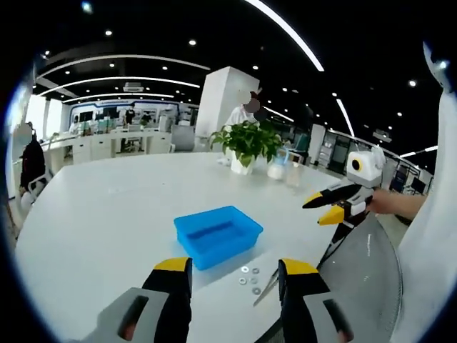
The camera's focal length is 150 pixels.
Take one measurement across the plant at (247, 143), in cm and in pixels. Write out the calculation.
Real span ≈ 33.6 cm
Edge pixels: (222, 149), (279, 136)
Span in pixels = √((279 - 222)² + (149 - 136)²) = 58 px
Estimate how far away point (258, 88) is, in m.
3.23
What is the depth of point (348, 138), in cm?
419.0
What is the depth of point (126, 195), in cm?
42.1
